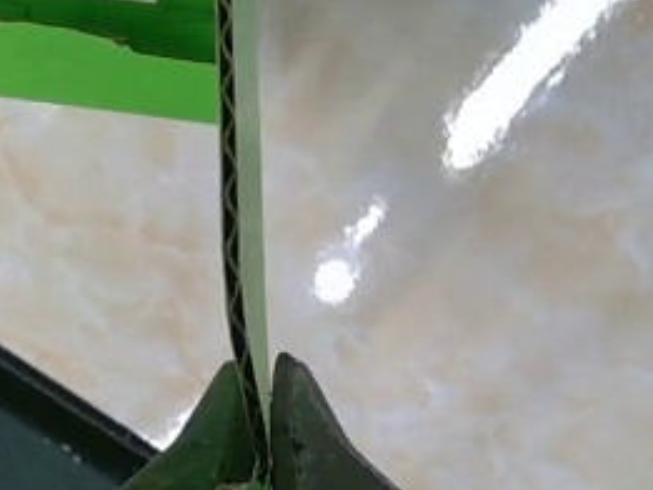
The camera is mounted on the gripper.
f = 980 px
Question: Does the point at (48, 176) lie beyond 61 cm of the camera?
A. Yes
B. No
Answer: B

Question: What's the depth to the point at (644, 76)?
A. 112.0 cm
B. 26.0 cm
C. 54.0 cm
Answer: B

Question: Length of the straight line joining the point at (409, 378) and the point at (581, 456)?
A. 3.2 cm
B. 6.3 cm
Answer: B

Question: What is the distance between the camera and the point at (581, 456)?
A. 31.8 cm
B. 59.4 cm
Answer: A

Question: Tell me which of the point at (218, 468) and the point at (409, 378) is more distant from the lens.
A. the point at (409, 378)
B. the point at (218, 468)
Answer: A

